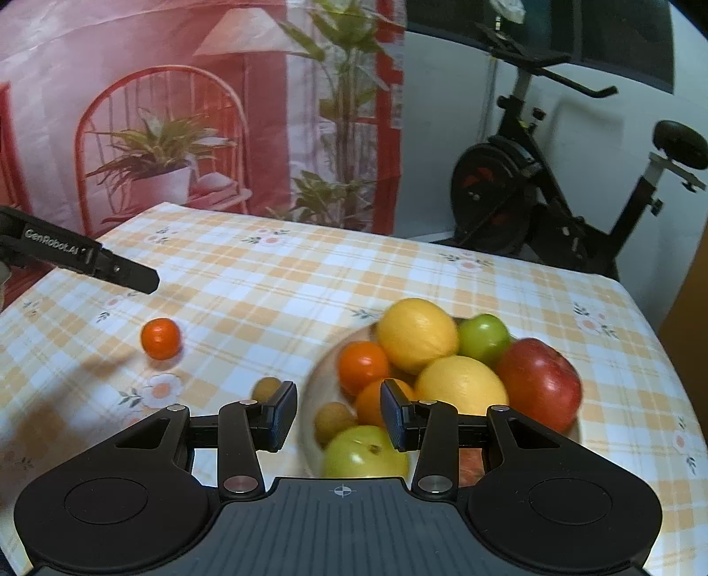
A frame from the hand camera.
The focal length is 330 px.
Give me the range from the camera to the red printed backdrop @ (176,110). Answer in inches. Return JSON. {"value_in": 22.0}
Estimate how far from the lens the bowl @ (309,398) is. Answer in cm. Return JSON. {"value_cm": 21.4}
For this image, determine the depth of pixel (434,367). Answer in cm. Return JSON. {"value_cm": 19.4}
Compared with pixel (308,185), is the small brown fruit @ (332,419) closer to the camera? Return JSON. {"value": true}
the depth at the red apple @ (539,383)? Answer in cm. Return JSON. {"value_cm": 17.0}
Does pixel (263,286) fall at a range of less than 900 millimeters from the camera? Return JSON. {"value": true}
